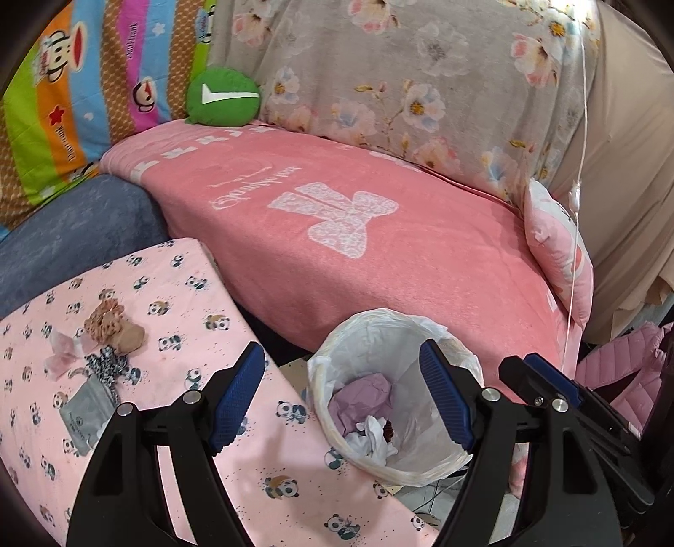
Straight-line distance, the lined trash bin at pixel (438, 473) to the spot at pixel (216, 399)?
27.1cm.

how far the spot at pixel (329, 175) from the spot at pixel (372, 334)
44.8cm.

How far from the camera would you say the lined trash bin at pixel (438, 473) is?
21.3cm.

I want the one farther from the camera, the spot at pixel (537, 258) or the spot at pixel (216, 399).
The spot at pixel (537, 258).

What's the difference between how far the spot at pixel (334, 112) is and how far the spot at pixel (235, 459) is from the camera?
65.9cm.

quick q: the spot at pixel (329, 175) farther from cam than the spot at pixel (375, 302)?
Yes.

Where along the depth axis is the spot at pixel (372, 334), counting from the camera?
39.5cm.

